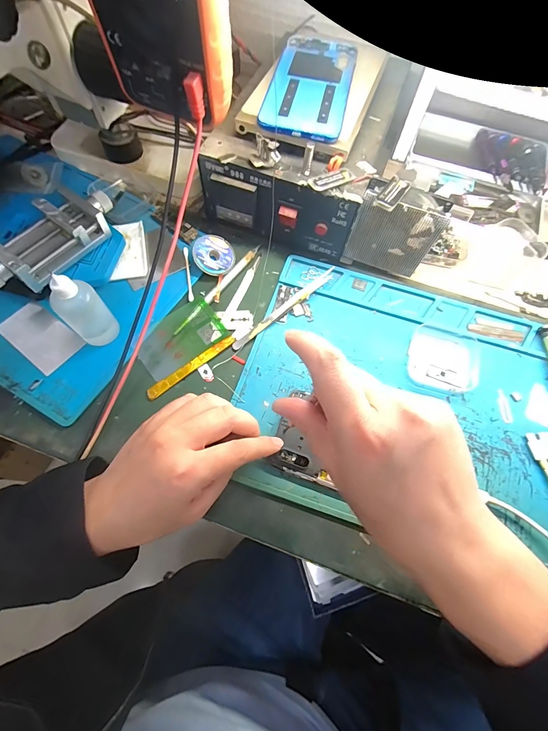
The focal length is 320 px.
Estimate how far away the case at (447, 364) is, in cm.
31.7
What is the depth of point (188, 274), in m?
0.347
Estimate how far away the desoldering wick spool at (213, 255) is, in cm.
35.2
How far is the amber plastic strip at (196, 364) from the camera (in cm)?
31.1
